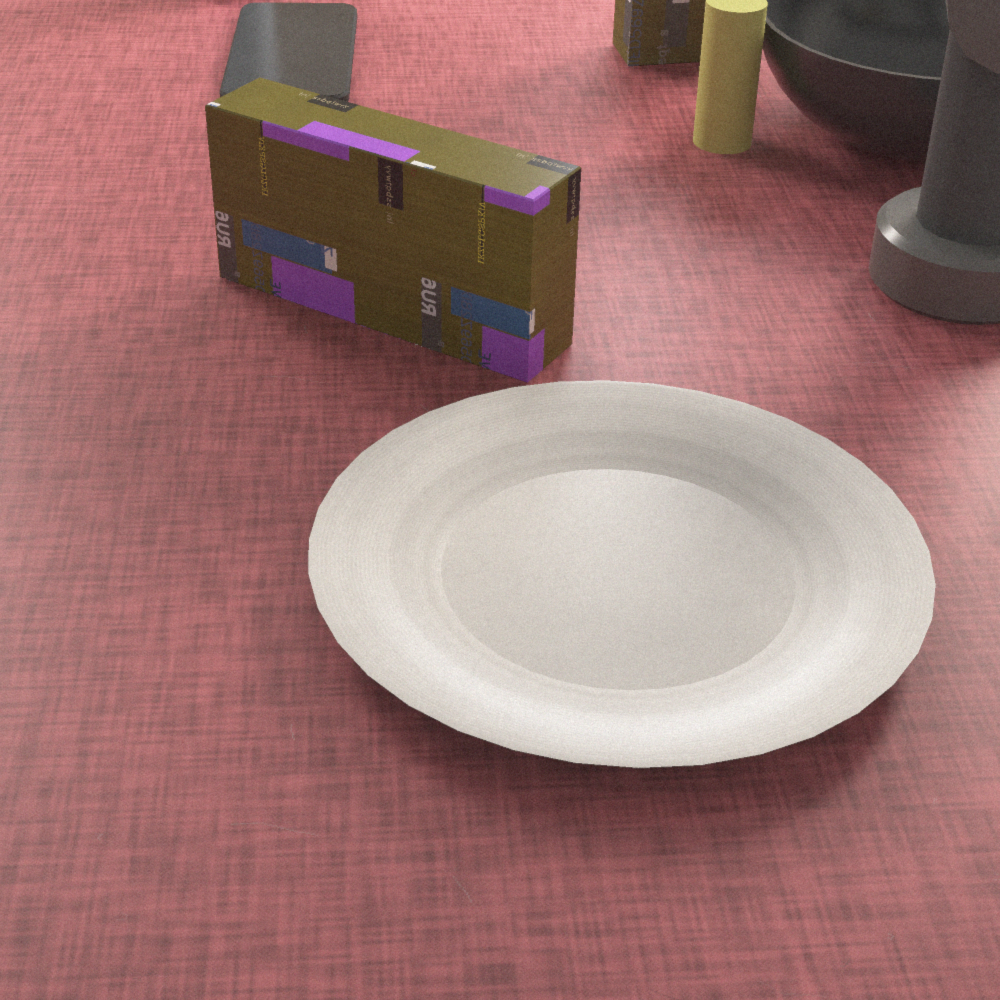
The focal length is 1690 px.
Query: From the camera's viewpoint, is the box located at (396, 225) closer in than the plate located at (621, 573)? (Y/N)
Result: N
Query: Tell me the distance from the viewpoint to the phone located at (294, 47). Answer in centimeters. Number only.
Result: 107.5
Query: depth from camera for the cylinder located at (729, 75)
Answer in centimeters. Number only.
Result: 95.0
